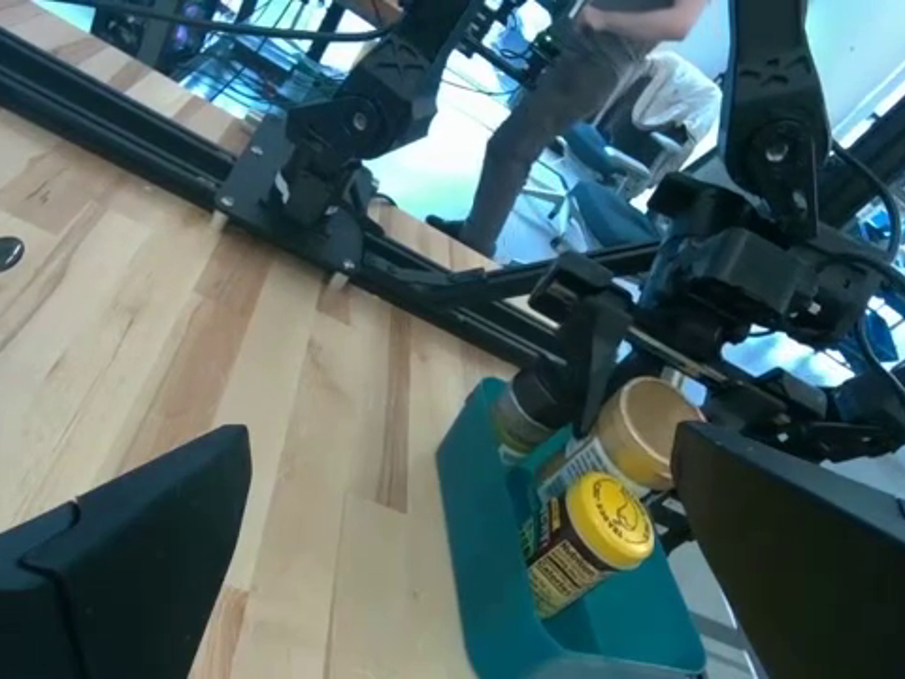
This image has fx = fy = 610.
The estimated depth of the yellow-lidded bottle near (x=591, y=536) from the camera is twelve inches.
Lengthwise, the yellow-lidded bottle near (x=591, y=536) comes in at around three inches.
